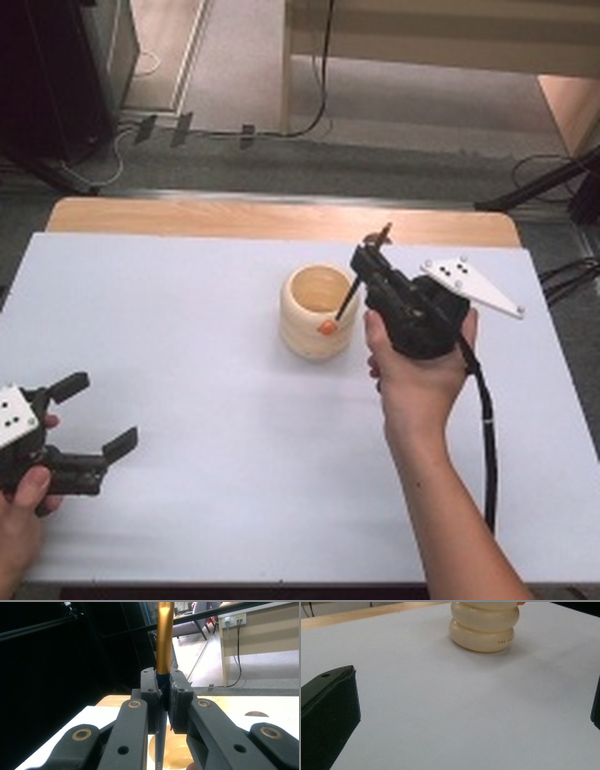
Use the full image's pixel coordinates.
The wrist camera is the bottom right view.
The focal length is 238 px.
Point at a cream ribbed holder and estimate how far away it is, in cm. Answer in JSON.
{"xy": [486, 611], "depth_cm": 31.7}
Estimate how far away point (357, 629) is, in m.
0.379
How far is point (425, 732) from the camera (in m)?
0.216
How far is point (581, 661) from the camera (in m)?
0.361
